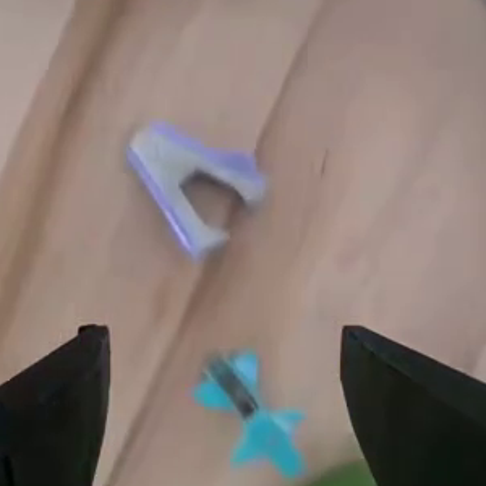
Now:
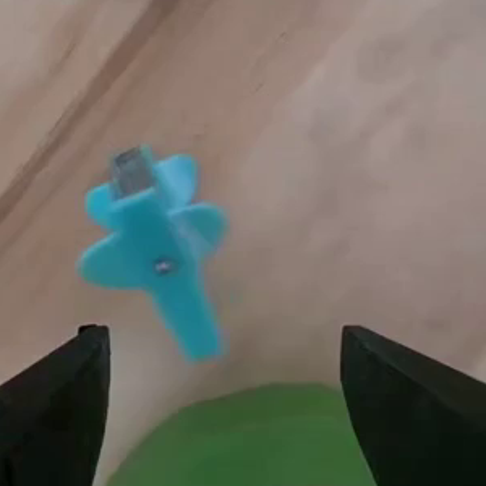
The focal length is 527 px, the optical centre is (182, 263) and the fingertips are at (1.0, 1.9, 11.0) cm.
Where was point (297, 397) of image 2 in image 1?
[352, 483]
